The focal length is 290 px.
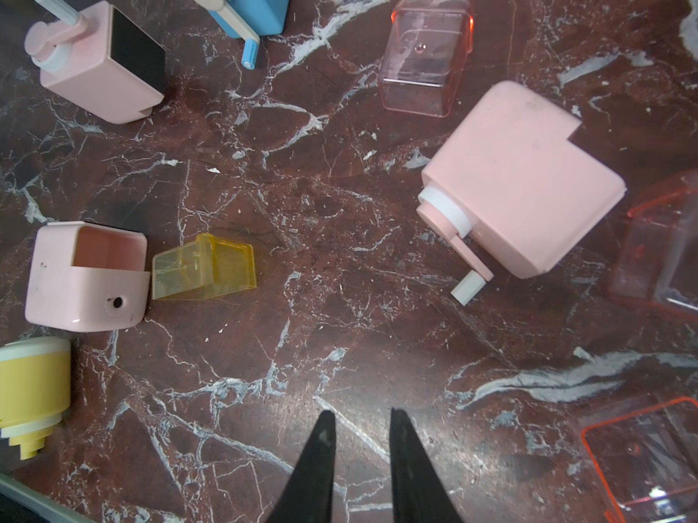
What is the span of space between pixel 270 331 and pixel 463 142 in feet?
0.593

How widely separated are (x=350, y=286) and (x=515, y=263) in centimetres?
10.9

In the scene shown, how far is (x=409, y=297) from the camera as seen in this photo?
200 millimetres

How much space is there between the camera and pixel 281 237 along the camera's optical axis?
23.7cm

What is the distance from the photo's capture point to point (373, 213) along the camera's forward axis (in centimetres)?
21.4

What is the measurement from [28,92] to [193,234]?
0.330 metres

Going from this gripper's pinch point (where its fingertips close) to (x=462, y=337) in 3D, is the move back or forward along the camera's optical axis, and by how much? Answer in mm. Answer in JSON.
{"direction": "forward", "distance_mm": 90}

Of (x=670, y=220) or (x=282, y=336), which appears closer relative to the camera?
(x=670, y=220)

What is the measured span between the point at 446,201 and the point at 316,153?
0.123m

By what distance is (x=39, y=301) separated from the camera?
0.236m

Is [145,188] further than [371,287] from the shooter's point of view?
Yes

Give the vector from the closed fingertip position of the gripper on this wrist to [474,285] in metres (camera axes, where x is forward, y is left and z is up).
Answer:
(0.082, -0.073, 0.036)

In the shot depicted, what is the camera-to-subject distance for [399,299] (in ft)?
0.661

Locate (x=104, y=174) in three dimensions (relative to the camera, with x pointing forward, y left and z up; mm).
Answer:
(313, 252, 85)

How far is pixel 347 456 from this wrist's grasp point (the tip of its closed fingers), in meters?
0.129

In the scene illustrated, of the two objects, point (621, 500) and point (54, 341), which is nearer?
point (621, 500)

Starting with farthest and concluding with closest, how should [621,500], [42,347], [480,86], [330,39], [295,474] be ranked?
[42,347] → [330,39] → [480,86] → [621,500] → [295,474]

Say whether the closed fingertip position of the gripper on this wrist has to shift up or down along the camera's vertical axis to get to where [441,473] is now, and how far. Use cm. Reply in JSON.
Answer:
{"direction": "down", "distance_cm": 7.3}

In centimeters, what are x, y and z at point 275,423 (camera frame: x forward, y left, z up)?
(22.1, 5.3, -11.2)

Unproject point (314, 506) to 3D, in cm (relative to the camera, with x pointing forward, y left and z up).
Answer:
(6.2, 0.7, -4.7)

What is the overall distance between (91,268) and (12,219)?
0.239m

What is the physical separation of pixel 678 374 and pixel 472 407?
0.107 metres

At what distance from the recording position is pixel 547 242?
0.129 meters

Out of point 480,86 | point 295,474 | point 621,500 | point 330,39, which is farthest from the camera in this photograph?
point 330,39

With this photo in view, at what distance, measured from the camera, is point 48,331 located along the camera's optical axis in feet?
1.029

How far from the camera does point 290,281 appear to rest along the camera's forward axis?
0.756ft

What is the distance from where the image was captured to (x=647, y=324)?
0.512ft
